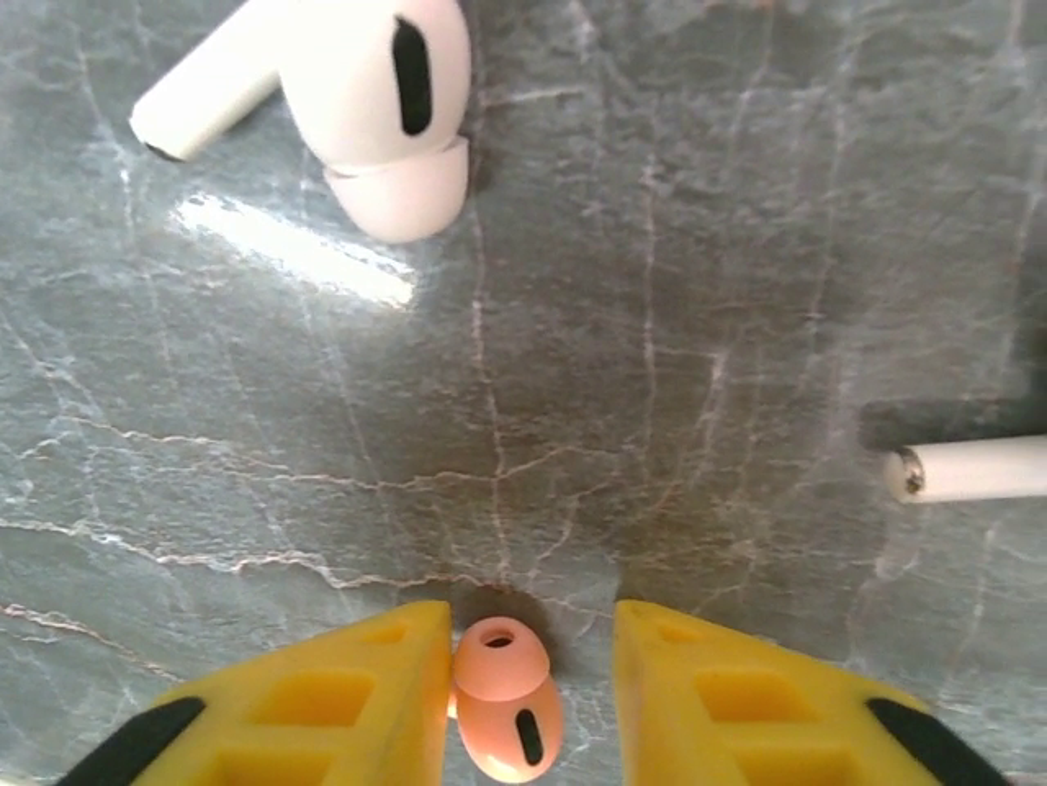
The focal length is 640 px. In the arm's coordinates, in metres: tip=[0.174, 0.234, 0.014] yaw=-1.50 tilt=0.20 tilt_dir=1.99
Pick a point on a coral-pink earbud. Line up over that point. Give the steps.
Coral-pink earbud: at (507, 704)
Going straight down, the gripper lands at: (532, 628)
Gap right in the image ≈ -0.001 m
Gap up in the image ≈ -0.005 m
Image right, in the arm's axes = (cos(yaw), sin(yaw)) = (cos(-1.50), sin(-1.50)) = (0.071, -0.997)
Image up, in the arm's axes = (-sin(yaw), cos(yaw)) = (0.997, 0.071)
Move = gap right × image right + gap up × image up = -0.001 × (0.071, -0.997) + (-0.005) × (0.997, 0.071) = (-0.005, 0.001) m
Goal = tip + move = (0.174, 0.234) + (-0.005, 0.001) = (0.169, 0.235) m
Distance to move = √((-0.005)² + 0.001²) = 0.005 m
Lined up to begin with (within 0.02 m)? 0.005 < 0.02, so yes
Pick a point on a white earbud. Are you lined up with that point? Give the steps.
White earbud: at (372, 72)
Going straight down, the gripper lands at: (532, 628)
Gap right in the image ≈ -0.010 m
Gap up in the image ≈ 0.074 m
Image right, in the arm's axes = (cos(yaw), sin(yaw)) = (cos(-1.50), sin(-1.50)) = (0.071, -0.997)
Image up, in the arm's axes = (-sin(yaw), cos(yaw)) = (0.997, 0.071)
Move = gap right × image right + gap up × image up = -0.010 × (0.071, -0.997) + 0.074 × (0.997, 0.071) = (0.073, 0.015) m
Goal = tip + move = (0.174, 0.234) + (0.073, 0.015) = (0.247, 0.249) m
Distance to move = √(0.073² + 0.015²) = 0.075 m
Lined up (within 0.02 m)? 0.075 ≥ 0.02, so no
